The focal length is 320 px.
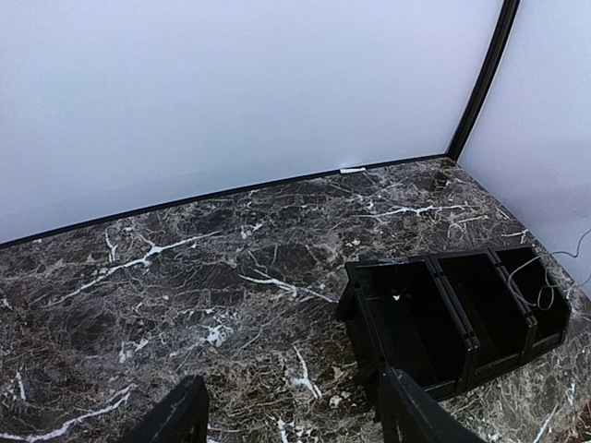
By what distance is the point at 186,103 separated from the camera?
1.416 feet

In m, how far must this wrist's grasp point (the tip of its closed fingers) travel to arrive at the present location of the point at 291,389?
0.26

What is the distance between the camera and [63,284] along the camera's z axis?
36.5 centimetres

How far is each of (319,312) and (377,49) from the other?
1.510ft

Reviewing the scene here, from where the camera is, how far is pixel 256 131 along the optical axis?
0.52 m

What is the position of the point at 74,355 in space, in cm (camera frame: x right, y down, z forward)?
(-25.8, 16.1, 30.0)

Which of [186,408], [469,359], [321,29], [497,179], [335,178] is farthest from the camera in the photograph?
[497,179]

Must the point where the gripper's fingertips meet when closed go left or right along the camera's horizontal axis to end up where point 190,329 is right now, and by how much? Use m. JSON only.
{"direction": "left", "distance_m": 0.120}

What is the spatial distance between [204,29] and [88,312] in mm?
406

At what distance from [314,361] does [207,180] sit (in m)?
0.35

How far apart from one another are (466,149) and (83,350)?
980 mm

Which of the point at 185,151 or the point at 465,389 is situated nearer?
the point at 465,389

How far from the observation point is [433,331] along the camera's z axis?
354 millimetres

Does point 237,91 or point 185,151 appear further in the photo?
point 185,151

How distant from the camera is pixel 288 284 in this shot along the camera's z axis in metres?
0.42

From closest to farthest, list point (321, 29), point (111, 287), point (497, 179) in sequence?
point (111, 287) → point (321, 29) → point (497, 179)

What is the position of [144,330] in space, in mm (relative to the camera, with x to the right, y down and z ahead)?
(-175, 132, 345)

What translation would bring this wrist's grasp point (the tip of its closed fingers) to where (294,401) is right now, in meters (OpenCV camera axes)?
(0.005, 0.142, 0.219)

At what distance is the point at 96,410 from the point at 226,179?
16.76 inches

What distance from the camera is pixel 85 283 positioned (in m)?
0.37

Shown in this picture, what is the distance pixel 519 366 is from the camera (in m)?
0.32

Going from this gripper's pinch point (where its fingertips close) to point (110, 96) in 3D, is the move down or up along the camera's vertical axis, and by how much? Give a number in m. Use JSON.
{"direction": "up", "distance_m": 0.229}

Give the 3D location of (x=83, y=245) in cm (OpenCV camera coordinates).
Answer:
(-31.4, 3.6, 41.7)

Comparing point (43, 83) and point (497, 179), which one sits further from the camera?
point (497, 179)

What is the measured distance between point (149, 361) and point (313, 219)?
334mm

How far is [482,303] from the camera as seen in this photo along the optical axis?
1.339ft

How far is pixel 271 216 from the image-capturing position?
20.38 inches
